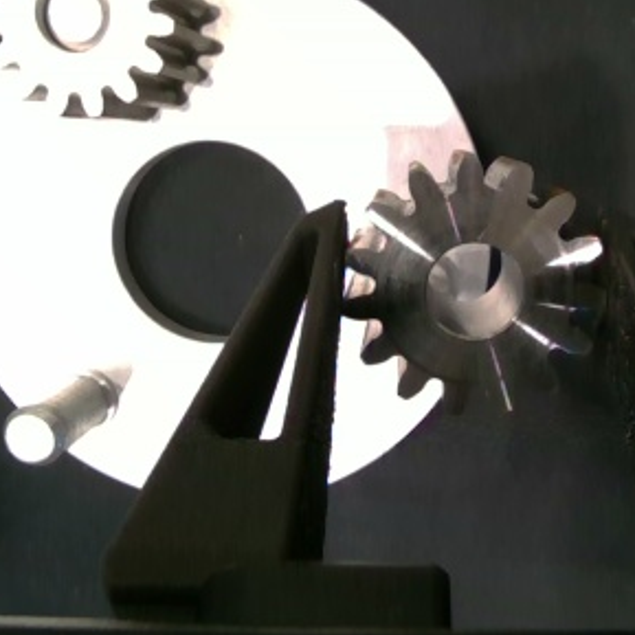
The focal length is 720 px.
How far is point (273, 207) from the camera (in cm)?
17.9
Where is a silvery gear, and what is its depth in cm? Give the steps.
Pixel: (471, 286)
Edge pixels: (475, 157), (475, 392)
Size in the image = 392 - 157 = 235 px
Physical size ≈ 3.8 cm
Depth = focal length · physical size / size in the image = 720 · 3.8 / 235 = 11.6 cm
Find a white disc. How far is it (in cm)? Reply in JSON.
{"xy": [36, 185], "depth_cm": 17.3}
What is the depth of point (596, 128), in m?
0.17
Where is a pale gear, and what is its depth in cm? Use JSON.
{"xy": [73, 16], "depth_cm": 14.3}
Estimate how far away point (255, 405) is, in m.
0.09
